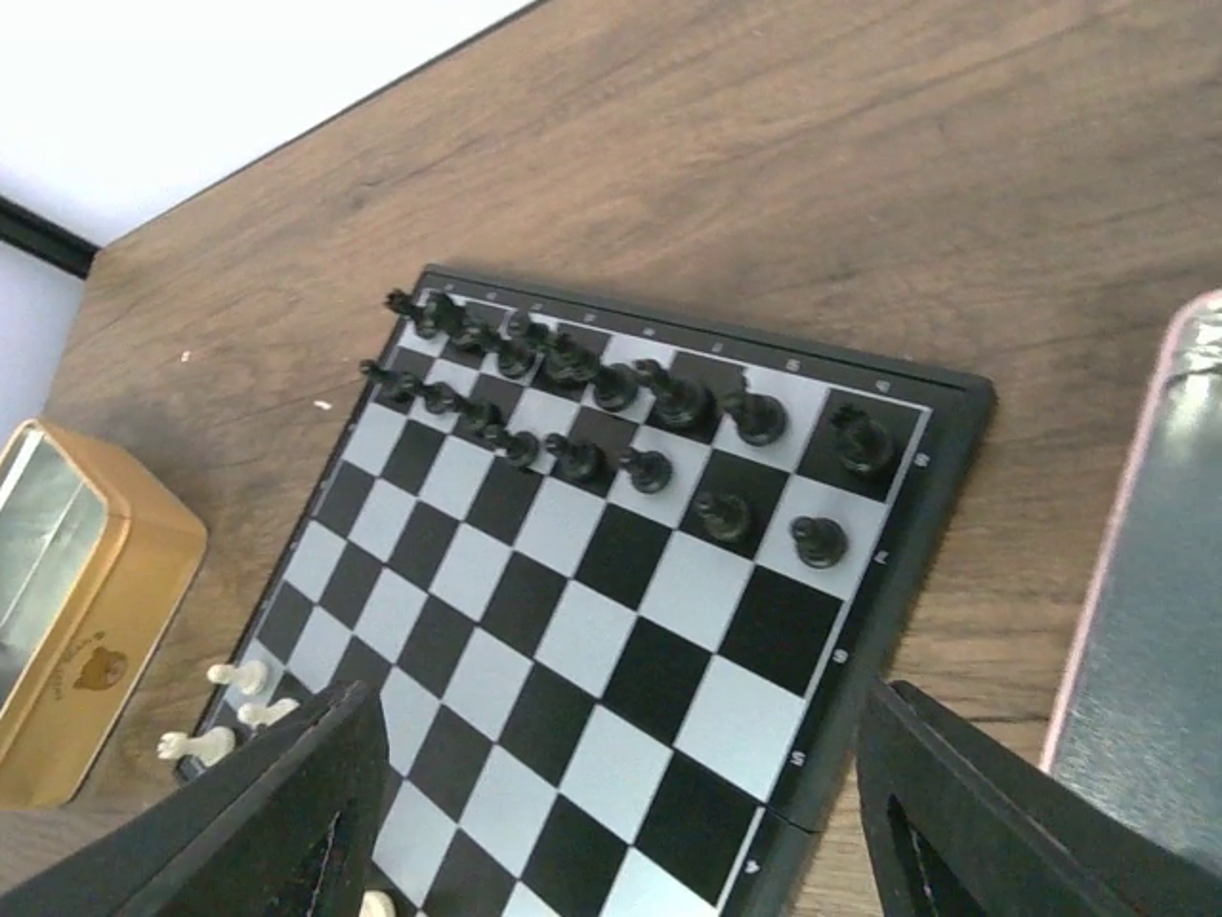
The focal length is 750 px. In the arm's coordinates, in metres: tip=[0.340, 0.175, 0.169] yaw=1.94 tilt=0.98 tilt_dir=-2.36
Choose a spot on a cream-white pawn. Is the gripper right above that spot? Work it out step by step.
Cream-white pawn: at (252, 715)
Going straight down, the gripper lands at: (892, 766)
Gap right in the image ≈ -0.248 m
Gap up in the image ≈ 0.021 m
Image right, in the arm's axes = (cos(yaw), sin(yaw)) = (cos(1.94), sin(1.94)) = (-0.361, 0.933)
Image up, in the arm's axes = (-sin(yaw), cos(yaw)) = (-0.933, -0.361)
Move = gap right · image right + gap up · image up = -0.248 · (-0.361, 0.933) + 0.021 · (-0.933, -0.361) = (0.070, -0.239) m
New position = tip + move = (0.340, 0.175) + (0.070, -0.239) = (0.410, -0.064) m
Distance to move = √(0.070² + (-0.239)²) = 0.249 m
Lined up (within 0.02 m)? 0.249 ≥ 0.02, so no
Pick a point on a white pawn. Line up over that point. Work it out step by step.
White pawn: at (249, 677)
Going straight down, the gripper lands at: (892, 766)
Gap right in the image ≈ -0.272 m
Gap up in the image ≈ 0.040 m
Image right, in the arm's axes = (cos(yaw), sin(yaw)) = (cos(1.94), sin(1.94)) = (-0.361, 0.933)
Image up, in the arm's axes = (-sin(yaw), cos(yaw)) = (-0.933, -0.361)
Move = gap right · image right + gap up · image up = -0.272 · (-0.361, 0.933) + 0.040 · (-0.933, -0.361) = (0.061, -0.268) m
New position = tip + move = (0.340, 0.175) + (0.061, -0.268) = (0.401, -0.093) m
Distance to move = √(0.061² + (-0.268)²) = 0.275 m
Lined up already (within 0.02 m)? 0.275 ≥ 0.02, so no
